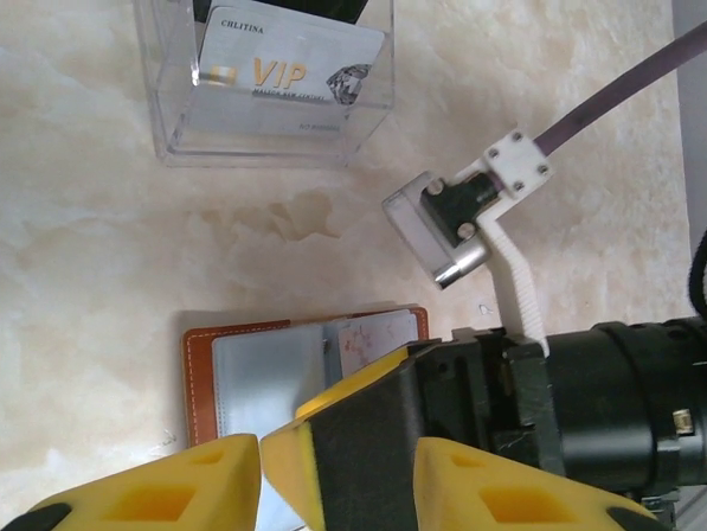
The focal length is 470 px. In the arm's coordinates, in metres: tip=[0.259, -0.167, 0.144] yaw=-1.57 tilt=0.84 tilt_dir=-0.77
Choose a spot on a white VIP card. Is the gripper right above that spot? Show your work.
White VIP card: pixel (267, 53)
Where the gripper would land: (147, 393)
Gap right in the image ≈ 0.029 m
Gap up in the image ≈ 0.143 m
Image right, in the arm's axes = (cos(yaw), sin(yaw)) = (cos(-1.57), sin(-1.57)) = (0.001, -1.000)
Image up, in the arm's axes = (-sin(yaw), cos(yaw)) = (1.000, 0.001)
Move = gap right × image right + gap up × image up = 0.029 × (0.001, -1.000) + 0.143 × (1.000, 0.001) = (0.143, -0.029) m
Target = tip + move = (0.259, -0.167) + (0.143, -0.029) = (0.402, -0.196) m
Length of the move = √(0.143² + (-0.029)²) = 0.146 m
Lined up (within 0.02 m)? 0.146 ≥ 0.02, so no
